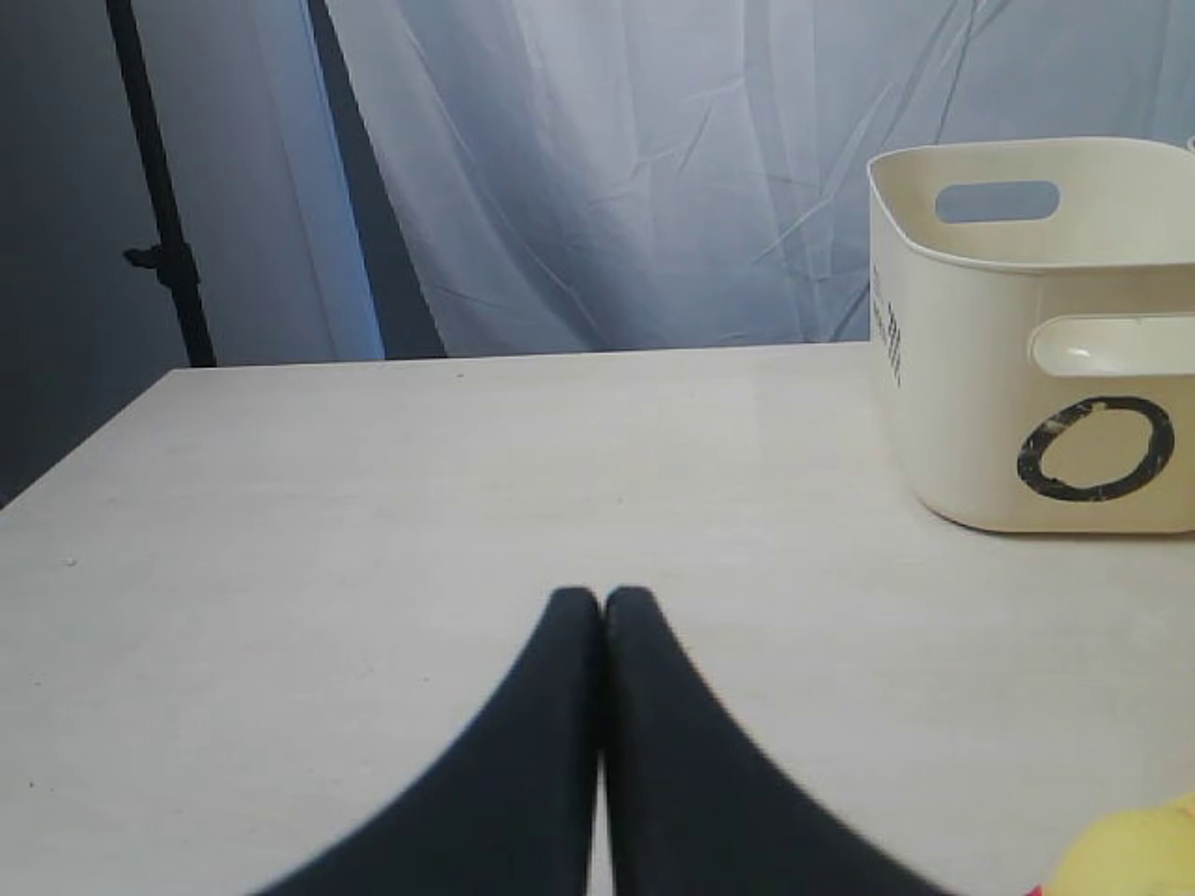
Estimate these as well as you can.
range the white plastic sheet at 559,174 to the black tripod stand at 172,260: 35 cm
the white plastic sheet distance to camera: 83 cm
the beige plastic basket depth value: 39 cm
